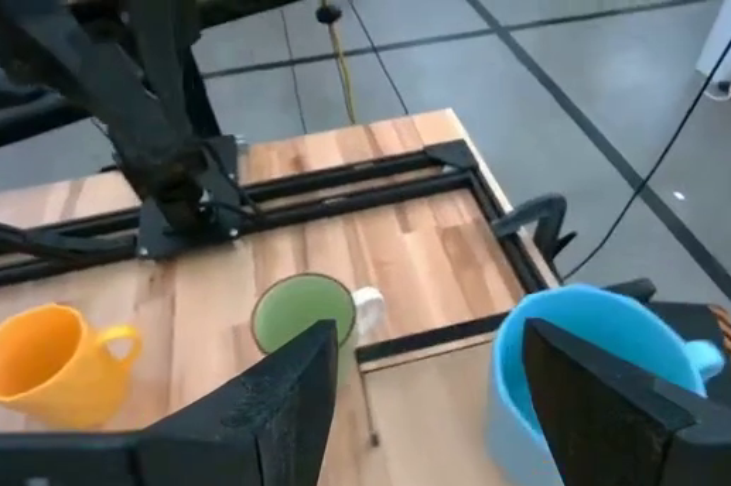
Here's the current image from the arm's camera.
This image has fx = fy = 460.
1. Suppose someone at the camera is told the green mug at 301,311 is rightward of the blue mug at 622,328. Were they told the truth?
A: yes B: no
B: no
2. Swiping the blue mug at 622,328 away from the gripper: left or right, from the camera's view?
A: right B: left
A: right
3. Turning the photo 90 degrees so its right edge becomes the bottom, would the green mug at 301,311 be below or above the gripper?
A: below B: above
B: above
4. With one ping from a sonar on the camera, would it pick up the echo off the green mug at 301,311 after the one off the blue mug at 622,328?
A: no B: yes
B: yes
